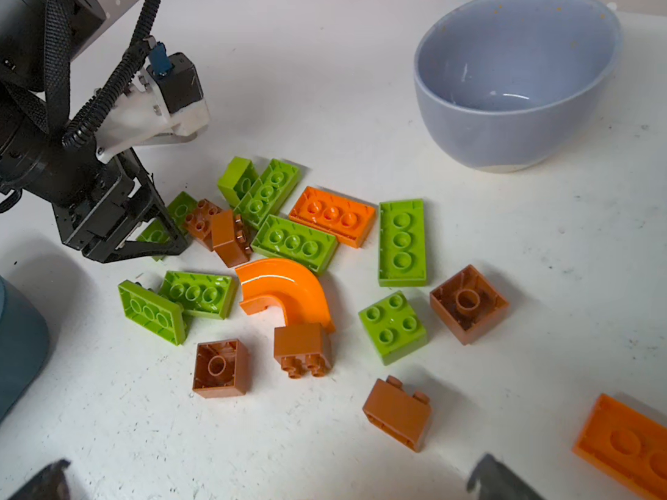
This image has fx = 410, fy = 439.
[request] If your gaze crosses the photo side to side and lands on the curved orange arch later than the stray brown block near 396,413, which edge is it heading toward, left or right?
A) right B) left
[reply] B
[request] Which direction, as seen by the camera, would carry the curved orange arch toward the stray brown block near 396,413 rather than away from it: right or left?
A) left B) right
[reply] B
